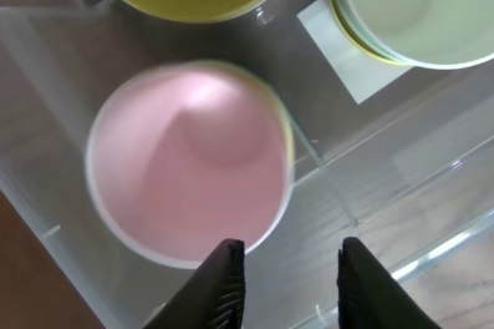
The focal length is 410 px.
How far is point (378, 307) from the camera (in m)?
0.062
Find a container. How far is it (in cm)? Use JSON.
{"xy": [426, 162], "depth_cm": 27.5}
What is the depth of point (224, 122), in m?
0.158
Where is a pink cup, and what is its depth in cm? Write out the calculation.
Position in the image: (188, 151)
Edge pixels: (89, 191), (291, 137)
Span in pixels = sqrt((291 - 89)**2 + (191 - 137)**2) = 209 px
Actual span ~ 7.9 cm
Depth = focal length * actual span / span in pixels = 410 * 7.9 / 209 = 15.5 cm
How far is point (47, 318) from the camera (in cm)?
30.7
